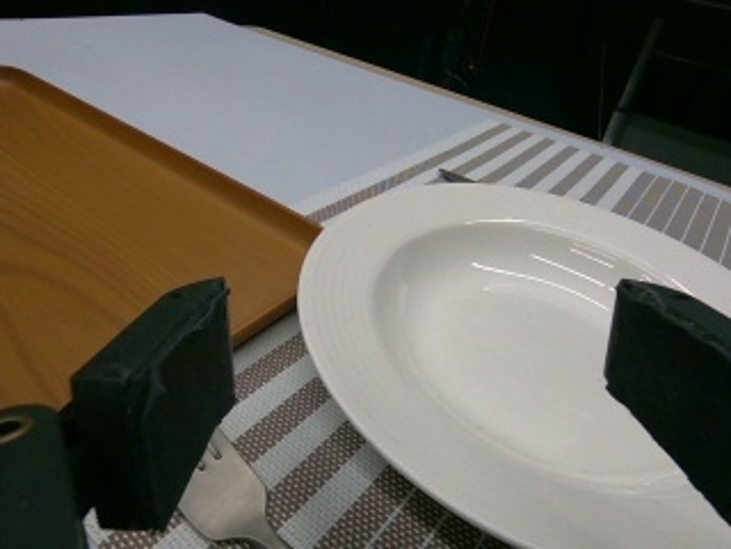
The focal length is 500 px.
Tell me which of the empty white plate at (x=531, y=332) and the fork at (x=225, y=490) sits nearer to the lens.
The fork is closer to the camera.
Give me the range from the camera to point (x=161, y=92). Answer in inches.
Approximately 17 in.
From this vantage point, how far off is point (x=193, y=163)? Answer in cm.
Close to 31 cm.
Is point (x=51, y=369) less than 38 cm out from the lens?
Yes
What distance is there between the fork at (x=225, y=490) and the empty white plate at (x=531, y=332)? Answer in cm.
It's about 14 cm.
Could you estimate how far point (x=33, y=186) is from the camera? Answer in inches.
Close to 11 in.
